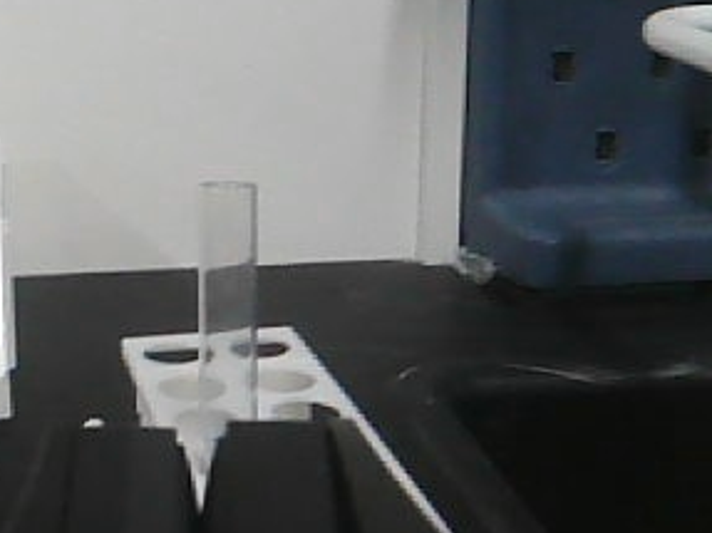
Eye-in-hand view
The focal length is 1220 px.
What's the camera depth reading for the point at [219, 135], in centimetres? -> Estimated at 82.5 centimeters.
The point at [542, 234] and the point at [177, 509]: which is further from the camera? -> I think the point at [542, 234].
Can you tell how much farther the camera is from the point at [192, 194] than from the point at [202, 511], in centimetres? -> Looks like 72.9 centimeters.
I want to know how far the point at [348, 112] is from the camera. I need it in centimetres. -> It's about 84.5 centimeters away.
Can you estimate how far the point at [202, 511] is from the point at [542, 234], in centimetres? -> Just about 70.4 centimeters.
